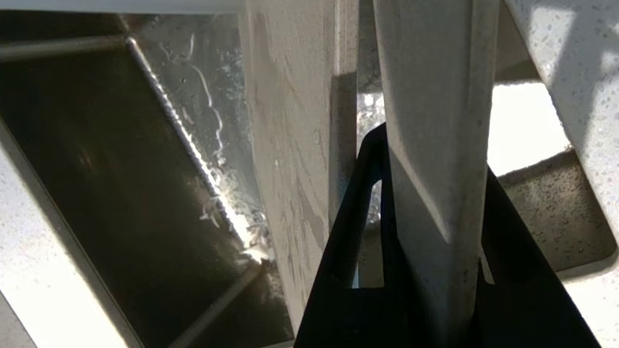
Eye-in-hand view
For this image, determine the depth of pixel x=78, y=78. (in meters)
0.70

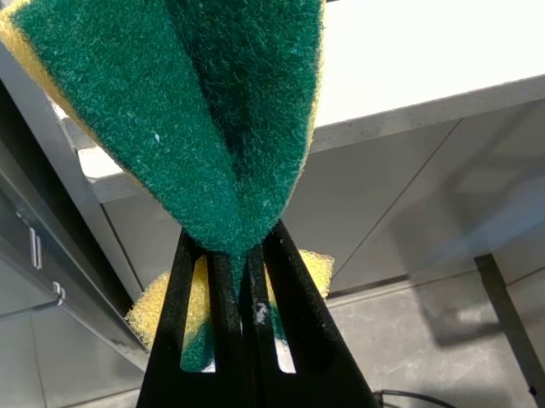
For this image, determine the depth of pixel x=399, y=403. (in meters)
1.04

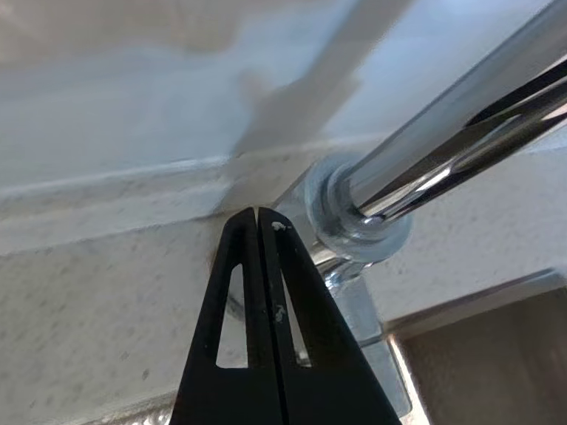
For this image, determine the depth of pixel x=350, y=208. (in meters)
0.17

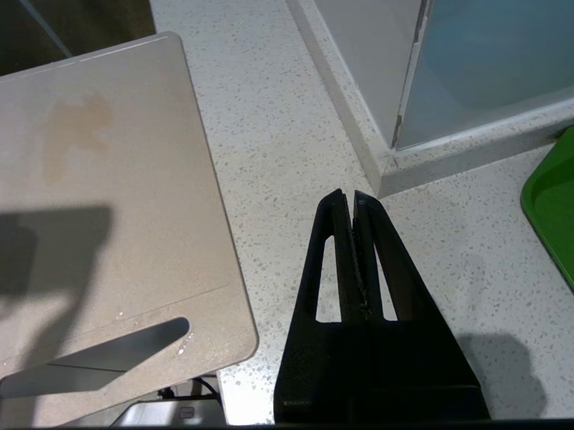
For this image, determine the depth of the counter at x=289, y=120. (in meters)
0.39

